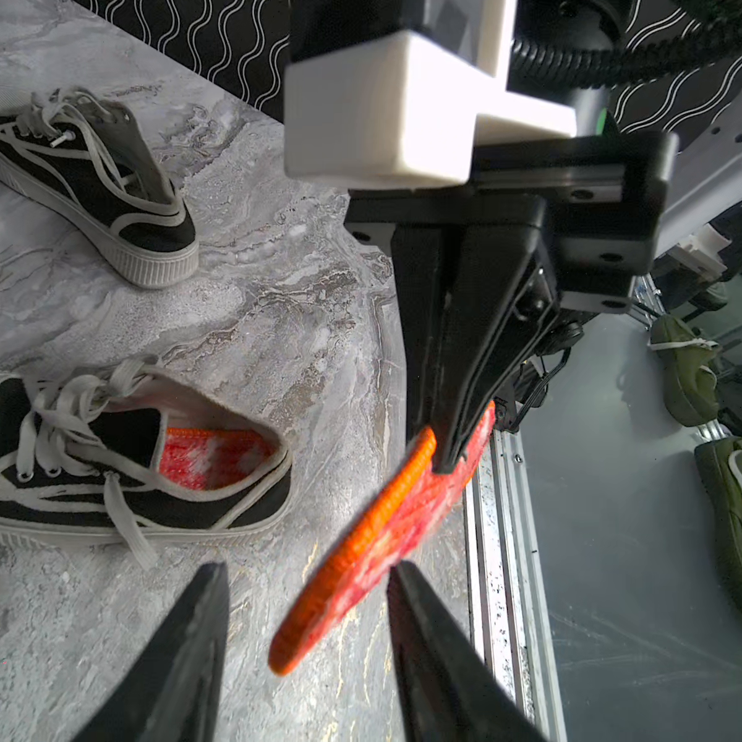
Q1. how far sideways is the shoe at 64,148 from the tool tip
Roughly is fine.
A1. left 20 cm

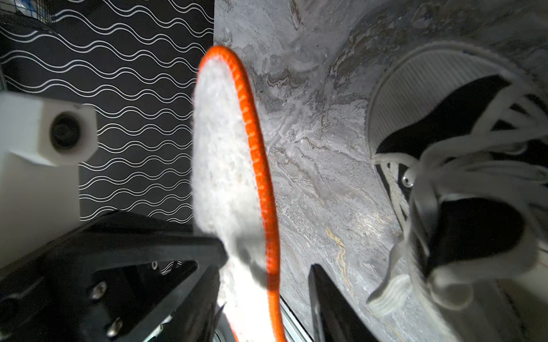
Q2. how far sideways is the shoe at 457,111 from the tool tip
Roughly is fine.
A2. right 11 cm

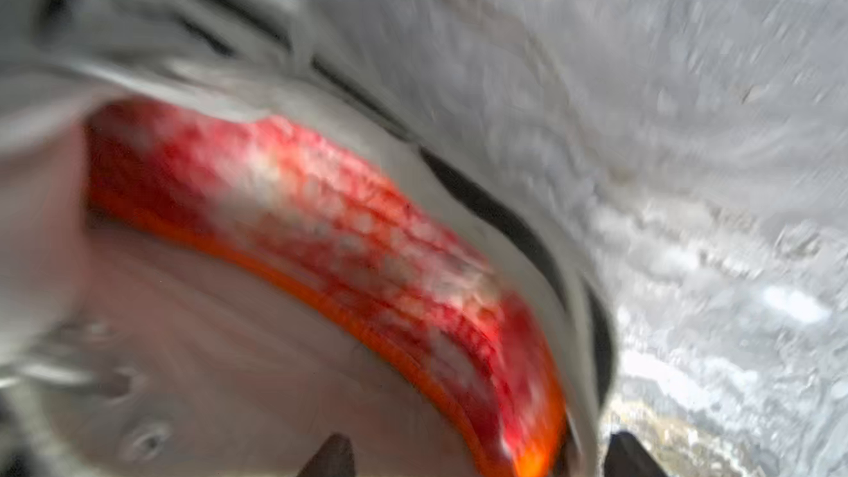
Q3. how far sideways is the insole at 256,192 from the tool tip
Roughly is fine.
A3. left 9 cm

